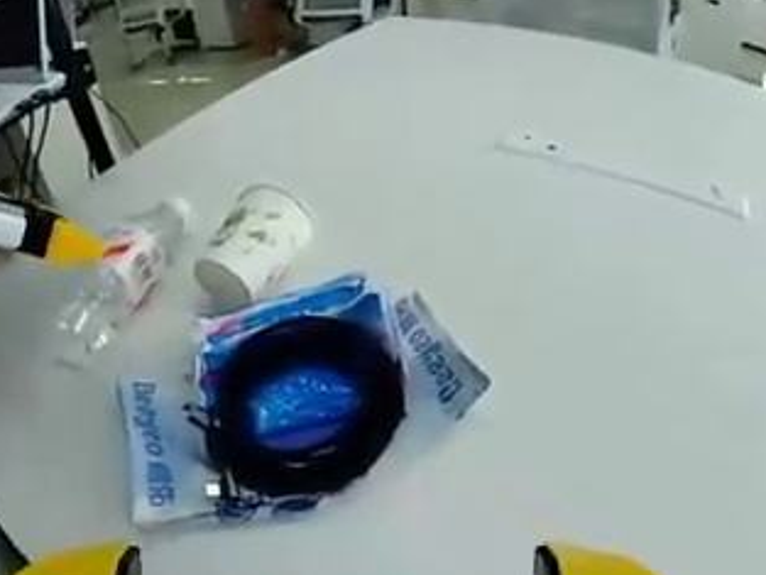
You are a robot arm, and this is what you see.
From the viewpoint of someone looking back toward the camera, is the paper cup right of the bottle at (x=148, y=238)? No
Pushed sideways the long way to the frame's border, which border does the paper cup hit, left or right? Right
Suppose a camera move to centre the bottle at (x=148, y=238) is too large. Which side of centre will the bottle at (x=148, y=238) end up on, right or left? Right
